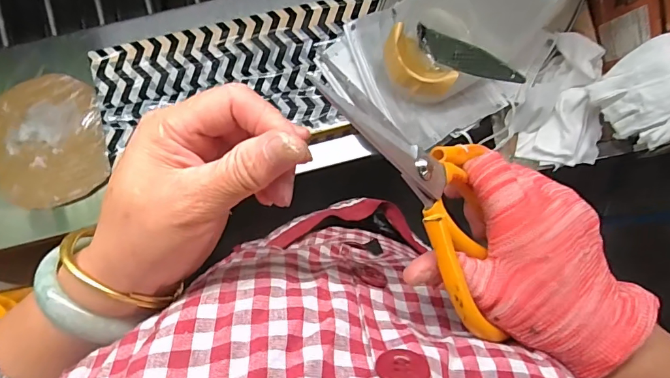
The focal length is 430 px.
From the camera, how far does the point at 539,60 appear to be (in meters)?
0.500

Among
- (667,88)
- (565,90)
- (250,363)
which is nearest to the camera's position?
(250,363)

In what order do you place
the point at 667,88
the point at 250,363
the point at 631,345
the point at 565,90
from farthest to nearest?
1. the point at 565,90
2. the point at 667,88
3. the point at 631,345
4. the point at 250,363

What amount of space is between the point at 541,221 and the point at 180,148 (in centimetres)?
18.0

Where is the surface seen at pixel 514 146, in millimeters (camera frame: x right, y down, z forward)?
(220, -52, 524)

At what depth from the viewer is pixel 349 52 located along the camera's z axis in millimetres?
503

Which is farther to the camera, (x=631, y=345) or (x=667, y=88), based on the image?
(x=667, y=88)

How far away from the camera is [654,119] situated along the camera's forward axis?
1.404ft

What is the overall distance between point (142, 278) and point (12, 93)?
18.44 inches

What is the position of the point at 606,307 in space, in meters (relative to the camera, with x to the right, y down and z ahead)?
(0.144, 0.062, 0.224)

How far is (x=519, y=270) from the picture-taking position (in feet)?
0.711

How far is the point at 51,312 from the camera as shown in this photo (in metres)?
0.205

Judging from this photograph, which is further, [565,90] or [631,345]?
[565,90]

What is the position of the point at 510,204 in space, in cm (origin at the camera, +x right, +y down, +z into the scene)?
(9.2, 0.8, 22.2)

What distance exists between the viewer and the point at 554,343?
0.223m

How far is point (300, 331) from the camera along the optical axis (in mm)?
196

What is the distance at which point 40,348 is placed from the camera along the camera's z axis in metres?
0.227

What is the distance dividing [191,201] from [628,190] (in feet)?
4.030

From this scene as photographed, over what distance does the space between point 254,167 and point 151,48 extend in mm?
405

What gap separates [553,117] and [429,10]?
0.197 metres

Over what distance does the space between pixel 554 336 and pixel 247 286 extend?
16.1 cm

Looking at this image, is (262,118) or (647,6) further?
(647,6)

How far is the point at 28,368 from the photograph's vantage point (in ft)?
0.734
